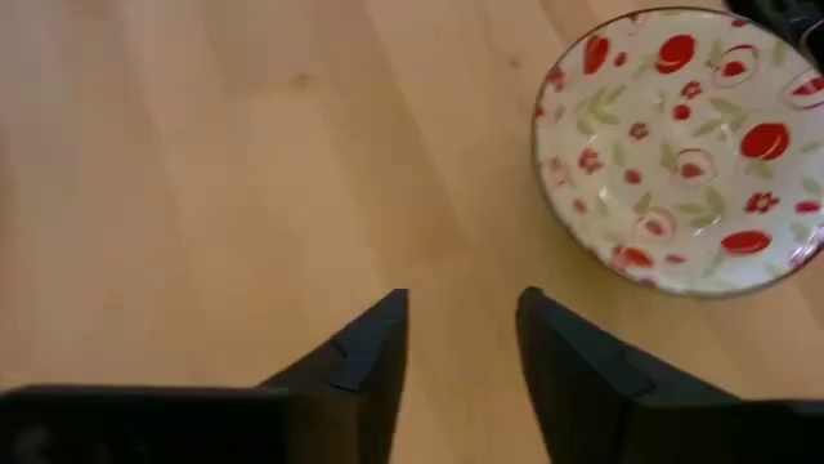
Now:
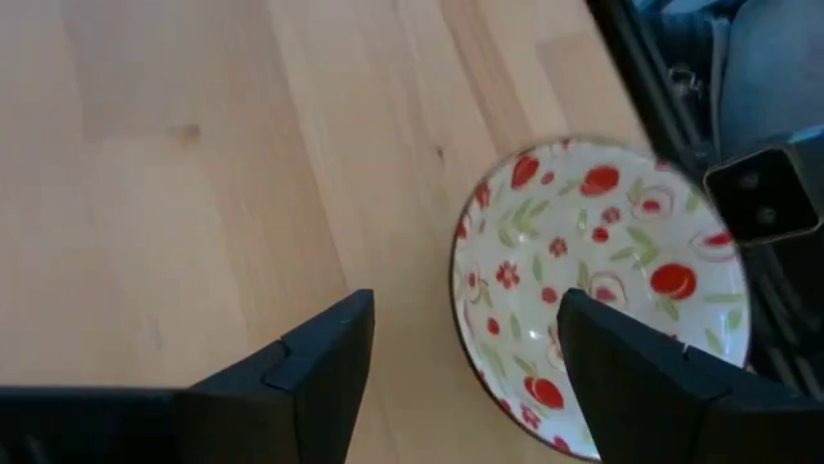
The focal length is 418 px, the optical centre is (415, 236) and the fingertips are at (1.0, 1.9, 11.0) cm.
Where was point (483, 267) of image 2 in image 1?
[565, 153]
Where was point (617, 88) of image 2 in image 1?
out of view
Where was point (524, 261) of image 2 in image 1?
[605, 148]
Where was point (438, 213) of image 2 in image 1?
[517, 118]
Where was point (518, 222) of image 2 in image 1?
[595, 110]
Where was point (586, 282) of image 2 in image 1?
[671, 162]
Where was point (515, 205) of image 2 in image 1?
[590, 92]
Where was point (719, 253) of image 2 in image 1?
[814, 98]
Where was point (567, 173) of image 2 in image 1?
[639, 51]
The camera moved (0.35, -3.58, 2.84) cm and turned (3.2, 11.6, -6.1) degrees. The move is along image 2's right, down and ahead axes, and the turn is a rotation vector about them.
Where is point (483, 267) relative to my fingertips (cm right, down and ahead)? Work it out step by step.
Match in image 1: (565, 153)
Lens distortion: small
With the camera's turn undone = (565, 153) rotated by (-3.2, -11.6, 6.1) degrees = (480, 192)
Shift in y = 192 - 267 = -75 px
Pixels from centre = 192 - 236 = -44 px
Depth = (focal length × move down - pixels from centre × move ahead) / shift = (418 × (-3.58) - (-44) × 2.84) / (-75) = (-1496.44 - (-124.96)) / (-75) = -1371.48 / (-75) = 18.3 cm
Right of the camera = (x - centre x) × depth / focal length = (483 - 415) × 18.3 / 418 = 3.0 cm
Down from the camera = (y - centre y) × depth / focal length = (267 - 236) × 18.3 / 418 = 1.4 cm
From the fingertips = (right, down, depth) - fingertips = (3.0, 1.4, 18.3) - (1.0, 1.9, 11.0) = (2.0, -0.5, 7.3) cm
Between the fingers? no
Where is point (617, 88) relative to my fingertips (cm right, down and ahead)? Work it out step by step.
Match in image 1: out of view, so can't triangulate
Estimated depth ≈ 24.1 cm
Right of the camera = (x - centre x) × depth / focal length = (617 - 415) × 24.1 / 418 = 11.6 cm
Down from the camera = (y - centre y) × depth / focal length = (88 - 236) × 24.1 / 418 = -8.5 cm
From the fingertips = (right, down, depth) - fingertips = (11.6, -8.5, 24.1) - (1.0, 1.9, 11.0) = (10.6, -10.4, 13.1) cm
Between the fingers? no
